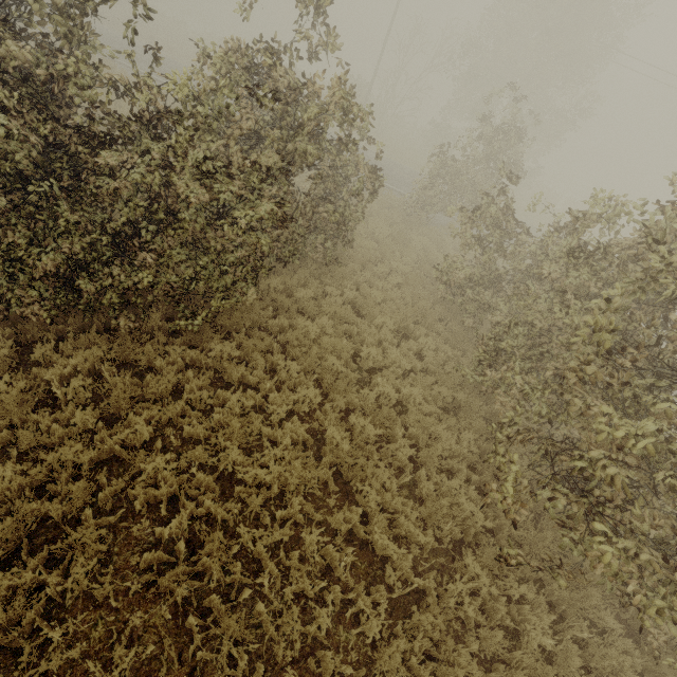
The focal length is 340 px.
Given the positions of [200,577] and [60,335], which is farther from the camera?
[60,335]

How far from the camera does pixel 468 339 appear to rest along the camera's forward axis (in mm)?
9773

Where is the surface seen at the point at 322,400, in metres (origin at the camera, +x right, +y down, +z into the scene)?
(-0.35, 1.31, 7.19)

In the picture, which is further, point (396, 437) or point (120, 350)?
point (396, 437)

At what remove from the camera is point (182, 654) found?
3.87 meters

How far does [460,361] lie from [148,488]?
779cm

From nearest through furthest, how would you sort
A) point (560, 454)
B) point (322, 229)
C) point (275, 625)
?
point (275, 625)
point (560, 454)
point (322, 229)

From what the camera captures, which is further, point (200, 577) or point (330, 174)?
point (330, 174)

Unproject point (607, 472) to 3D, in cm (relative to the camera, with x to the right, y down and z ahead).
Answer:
(303, 151, 381)

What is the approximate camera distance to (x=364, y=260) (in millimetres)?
11930

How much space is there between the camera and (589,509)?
4.53m

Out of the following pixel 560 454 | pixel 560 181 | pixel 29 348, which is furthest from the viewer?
pixel 560 181

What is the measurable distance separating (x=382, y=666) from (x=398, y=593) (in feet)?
2.69

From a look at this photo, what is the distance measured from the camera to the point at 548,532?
584 cm

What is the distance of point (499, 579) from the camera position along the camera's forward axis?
564 cm

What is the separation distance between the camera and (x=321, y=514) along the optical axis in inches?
216

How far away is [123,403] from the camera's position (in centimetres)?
547

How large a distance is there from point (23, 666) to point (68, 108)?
24.8ft

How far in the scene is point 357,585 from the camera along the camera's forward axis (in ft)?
15.6

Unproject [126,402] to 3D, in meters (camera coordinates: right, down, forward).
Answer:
(-3.40, 1.03, 5.42)
